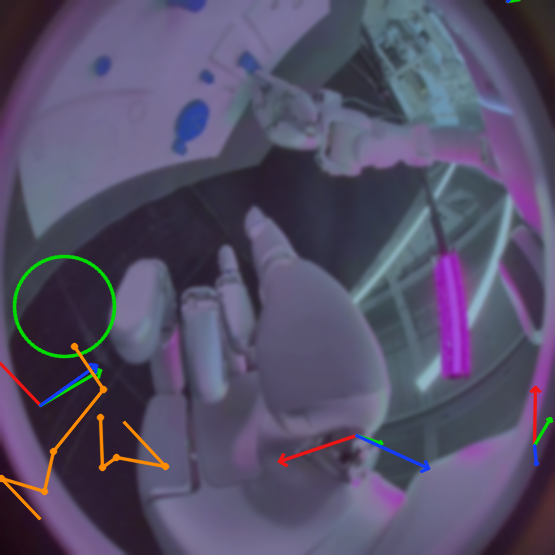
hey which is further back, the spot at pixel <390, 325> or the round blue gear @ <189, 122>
The spot at pixel <390, 325>

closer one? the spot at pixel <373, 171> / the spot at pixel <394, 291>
The spot at pixel <373, 171>

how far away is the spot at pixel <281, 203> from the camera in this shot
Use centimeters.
Roughly 103.8 cm

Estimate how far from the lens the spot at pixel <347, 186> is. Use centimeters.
Roughly 100.4 cm

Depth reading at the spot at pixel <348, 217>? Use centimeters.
Roughly 109.3 cm

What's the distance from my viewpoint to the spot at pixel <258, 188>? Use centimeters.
Roughly 98.4 cm

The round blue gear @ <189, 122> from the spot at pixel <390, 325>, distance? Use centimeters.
Roughly 332.7 cm

